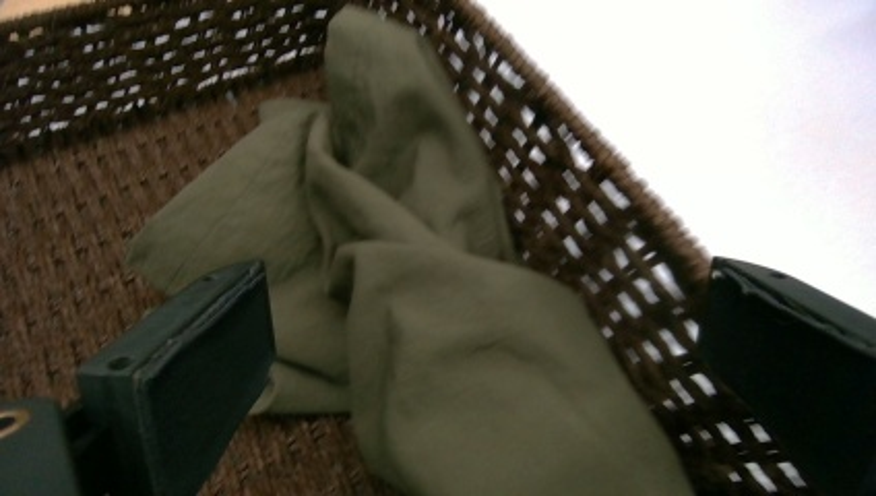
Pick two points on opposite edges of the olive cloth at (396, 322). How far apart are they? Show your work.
Actual span ≈ 12.1 cm
Opposite edges: (254, 409), (514, 252)
Apparent span = √((514 − 254)² + (409 − 252)²) = 304 px
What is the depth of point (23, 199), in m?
0.23
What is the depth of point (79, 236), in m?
0.22
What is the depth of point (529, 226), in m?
0.16
